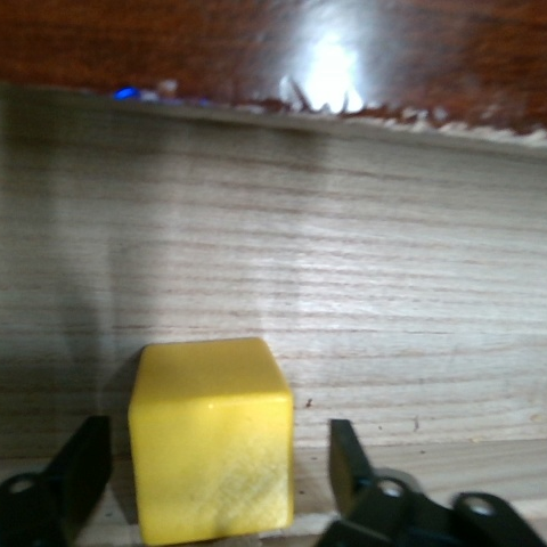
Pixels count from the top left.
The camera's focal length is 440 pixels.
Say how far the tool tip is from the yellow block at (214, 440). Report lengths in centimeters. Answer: I estimate 3.3 centimeters.
